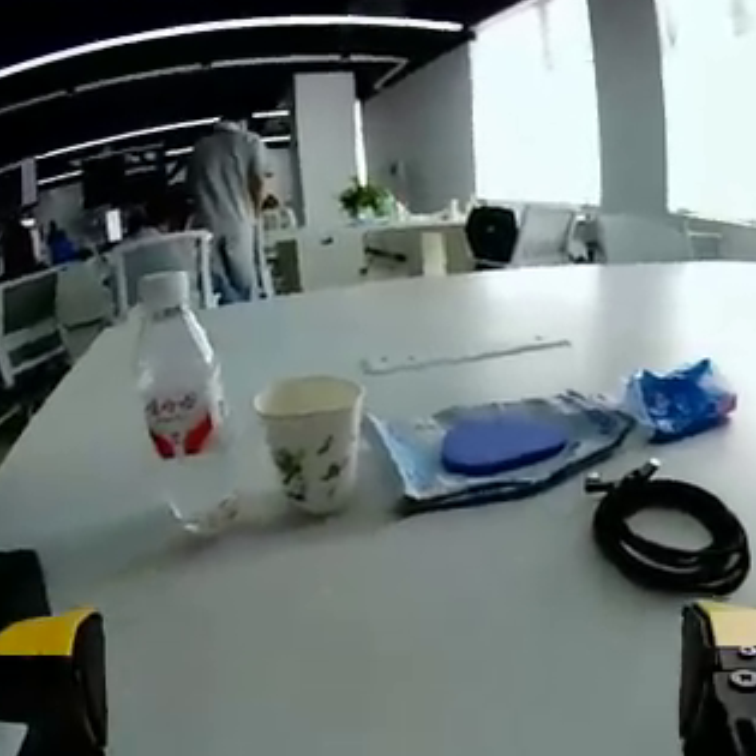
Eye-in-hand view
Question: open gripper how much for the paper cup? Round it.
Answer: 0.06m.

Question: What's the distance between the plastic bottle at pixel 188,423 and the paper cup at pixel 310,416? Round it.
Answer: 0.08m.

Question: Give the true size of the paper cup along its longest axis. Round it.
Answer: 0.10m.

